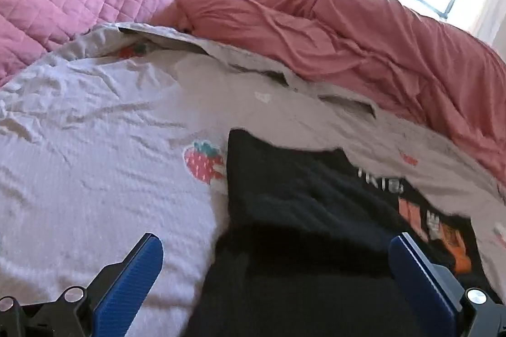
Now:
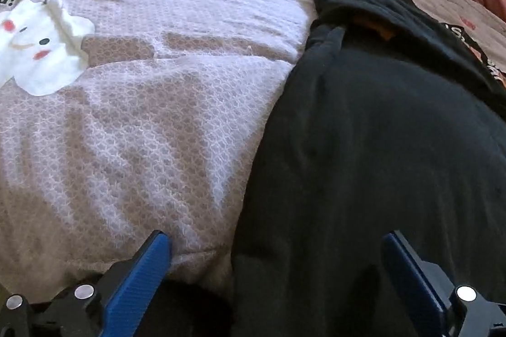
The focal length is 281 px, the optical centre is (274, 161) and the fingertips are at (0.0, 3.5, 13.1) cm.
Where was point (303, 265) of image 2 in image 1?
out of view
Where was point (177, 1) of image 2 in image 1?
[78, 210]
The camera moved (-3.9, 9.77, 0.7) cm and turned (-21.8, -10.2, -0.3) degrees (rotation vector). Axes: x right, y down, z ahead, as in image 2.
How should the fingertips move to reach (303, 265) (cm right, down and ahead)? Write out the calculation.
Match in image 1: out of view, so can't triangulate
Depth ~ 10.8 cm
Right of the camera ~ 1.2 cm
Down from the camera ~ 4.2 cm
Offset = (right, down, depth) - fingertips = (1.2, 4.2, 10.8) - (0.0, 3.5, 13.1) = (1.2, 0.7, -2.3) cm
Is that point where the fingertips would close? yes
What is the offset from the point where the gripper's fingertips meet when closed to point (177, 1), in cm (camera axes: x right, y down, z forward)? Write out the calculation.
Match in image 1: (78, 210)
Lens distortion: too large to triangulate
Depth ~ 19.7 cm
Right of the camera ~ -8.1 cm
Down from the camera ~ -13.3 cm
Offset = (right, down, depth) - fingertips = (-8.1, -13.3, 19.7) - (0.0, 3.5, 13.1) = (-8.1, -16.8, 6.6) cm
Is that point where the fingertips would close? no
